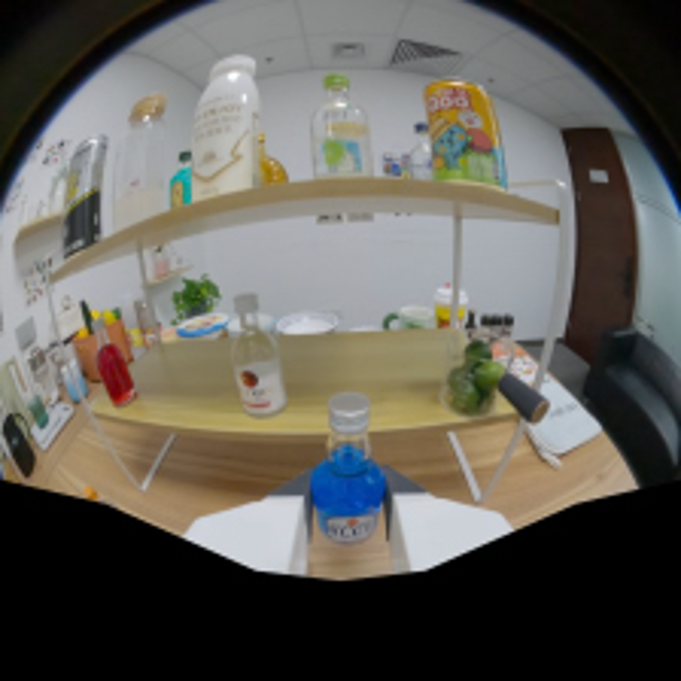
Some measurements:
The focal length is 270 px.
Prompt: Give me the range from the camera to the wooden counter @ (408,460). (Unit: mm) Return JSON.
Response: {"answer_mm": 344}

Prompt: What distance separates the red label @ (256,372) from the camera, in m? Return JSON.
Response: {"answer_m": 0.188}

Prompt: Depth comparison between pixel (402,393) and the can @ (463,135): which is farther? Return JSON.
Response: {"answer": "pixel (402,393)"}

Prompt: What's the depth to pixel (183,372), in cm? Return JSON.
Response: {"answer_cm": 28.3}

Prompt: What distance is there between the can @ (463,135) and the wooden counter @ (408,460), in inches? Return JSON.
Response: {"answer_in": 14.9}

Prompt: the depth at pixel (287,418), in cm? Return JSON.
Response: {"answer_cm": 20.9}

